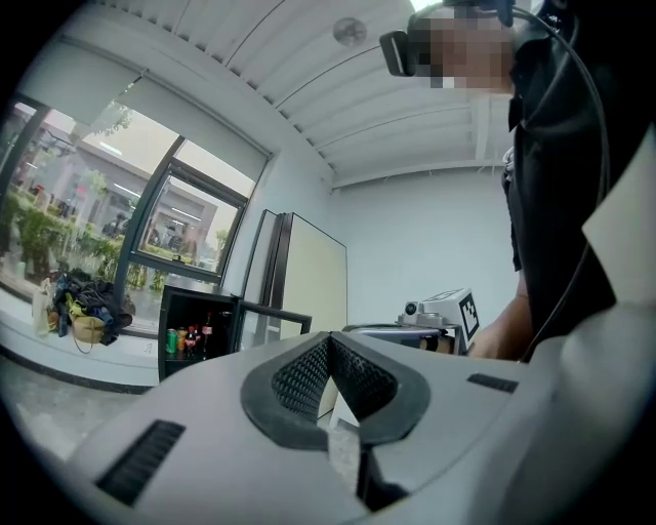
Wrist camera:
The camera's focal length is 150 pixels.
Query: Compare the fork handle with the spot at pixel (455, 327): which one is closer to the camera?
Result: Not visible
